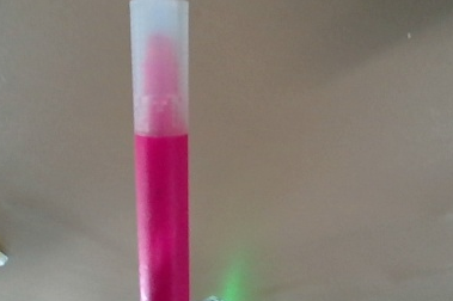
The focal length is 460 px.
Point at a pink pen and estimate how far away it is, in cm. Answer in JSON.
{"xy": [158, 17], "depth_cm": 11.3}
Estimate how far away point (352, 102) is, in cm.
30.7
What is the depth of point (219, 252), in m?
0.531
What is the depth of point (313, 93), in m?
0.306
